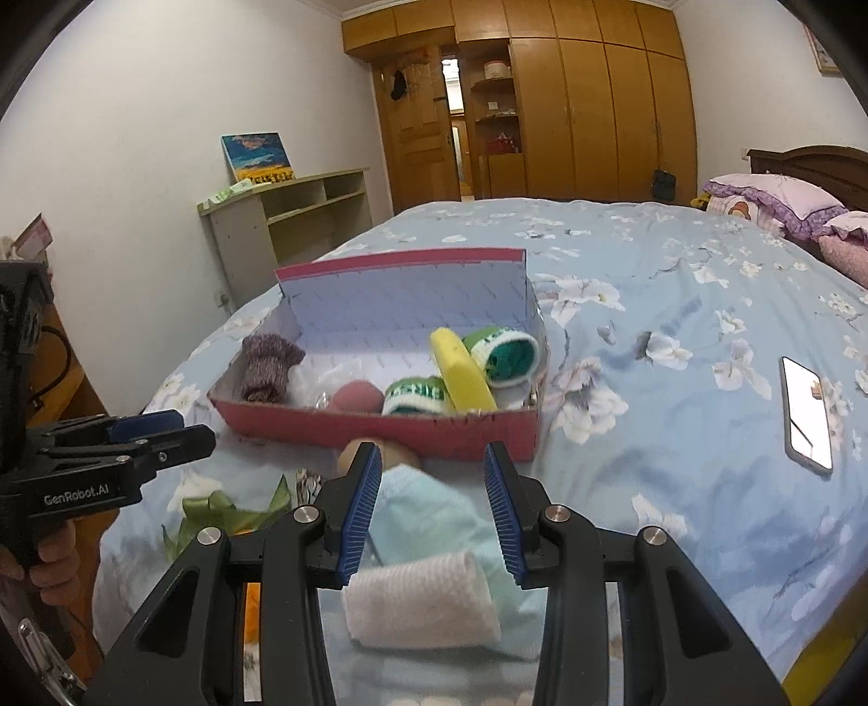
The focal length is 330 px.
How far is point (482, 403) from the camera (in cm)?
21.0
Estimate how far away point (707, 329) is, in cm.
29.2
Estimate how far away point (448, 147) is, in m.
2.70
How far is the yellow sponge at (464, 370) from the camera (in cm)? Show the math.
Actual size ≈ 2.4 cm
Opposite edges: (443, 379), (477, 365)
Apparent size = sqrt((477 - 443)^2 + (379 - 365)^2) = 37 px
Distance = focal length * actual size / apparent size = 330 * 2.4 / 37 = 21.4 cm
